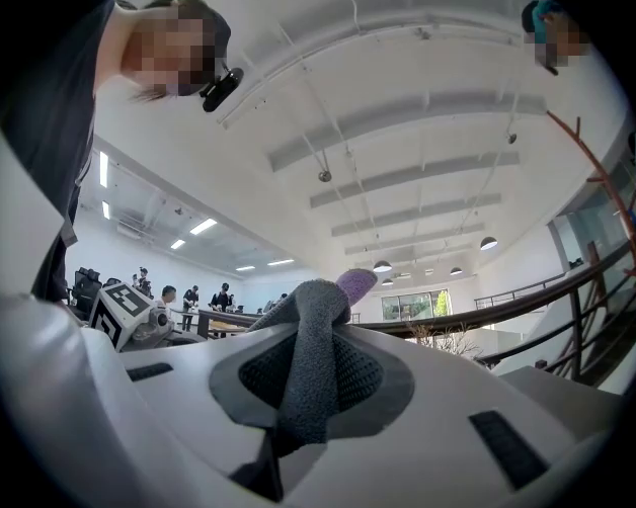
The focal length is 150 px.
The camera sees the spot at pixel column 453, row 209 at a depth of 3.575 metres.
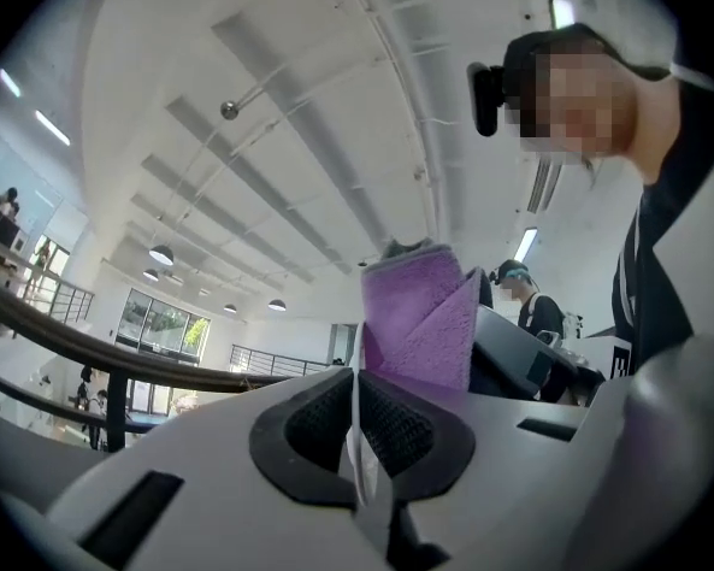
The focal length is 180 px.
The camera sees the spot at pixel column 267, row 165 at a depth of 2.540 metres.
